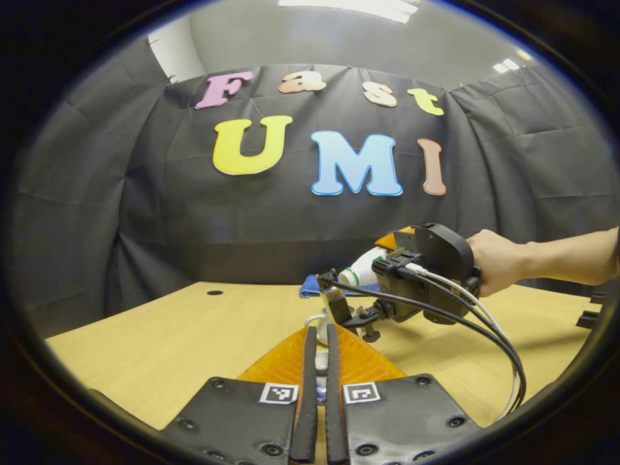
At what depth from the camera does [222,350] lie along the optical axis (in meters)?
0.284

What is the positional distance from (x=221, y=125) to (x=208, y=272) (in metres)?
0.757

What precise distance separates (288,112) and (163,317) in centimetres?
100.1

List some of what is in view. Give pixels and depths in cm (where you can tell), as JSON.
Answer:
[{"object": "bottle", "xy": [363, 266]}, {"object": "teapot lid", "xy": [321, 363]}, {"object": "wooden table", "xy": [174, 336], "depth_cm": 30.2}]

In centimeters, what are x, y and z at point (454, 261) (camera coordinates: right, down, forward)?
(14.0, 3.2, 16.3)

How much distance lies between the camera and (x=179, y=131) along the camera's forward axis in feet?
2.508

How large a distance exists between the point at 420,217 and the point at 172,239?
3.493 feet

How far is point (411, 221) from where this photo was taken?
791 millimetres

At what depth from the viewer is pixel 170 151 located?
0.748 meters

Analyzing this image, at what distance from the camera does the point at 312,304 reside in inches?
21.88

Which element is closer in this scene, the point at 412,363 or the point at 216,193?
the point at 412,363

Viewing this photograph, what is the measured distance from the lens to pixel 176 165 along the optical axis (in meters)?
0.745

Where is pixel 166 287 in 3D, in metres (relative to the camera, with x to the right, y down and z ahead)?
(-0.644, 0.270, 0.730)

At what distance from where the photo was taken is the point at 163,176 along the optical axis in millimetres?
730

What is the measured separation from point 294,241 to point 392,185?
47.7 cm

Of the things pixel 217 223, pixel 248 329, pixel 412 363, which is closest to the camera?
pixel 412 363

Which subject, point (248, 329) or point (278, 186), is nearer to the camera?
point (248, 329)

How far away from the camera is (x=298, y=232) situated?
0.771 meters
